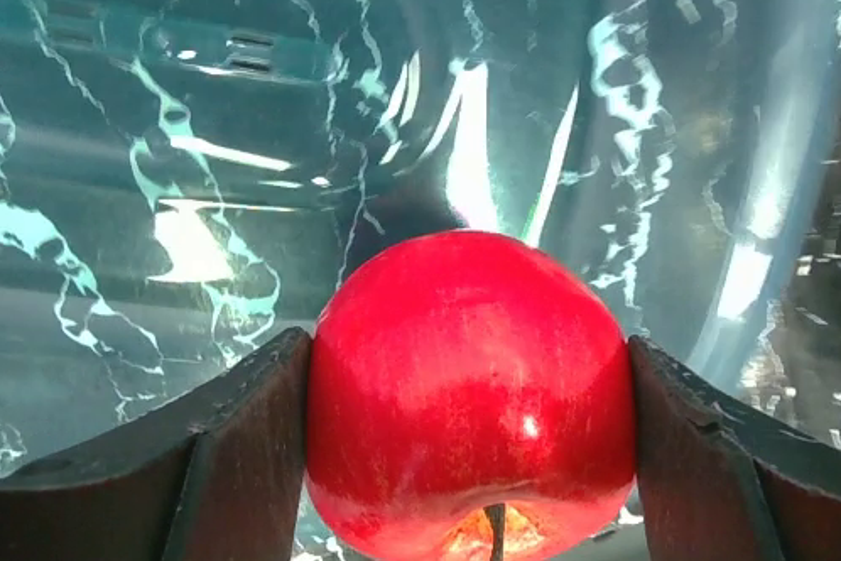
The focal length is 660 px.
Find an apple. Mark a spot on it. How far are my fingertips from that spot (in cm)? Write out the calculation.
Where the fingertips would meet: pixel (477, 352), depth ~ 14.9 cm
Apple: pixel (470, 379), depth ~ 12.0 cm
Ahead = object depth - fingertip depth = 12.0 - 14.9 = -2.9 cm
Right of the fingertips ~ -0.1 cm
Down from the fingertips ~ 0.1 cm
Distance = sqrt(ahead**2 + right**2 + down**2) = sqrt((-2.9)**2 + (-0.1)**2 + 0.1**2) = 2.9 cm
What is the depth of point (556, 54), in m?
0.24
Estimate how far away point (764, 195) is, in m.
0.26
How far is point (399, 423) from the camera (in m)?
0.12
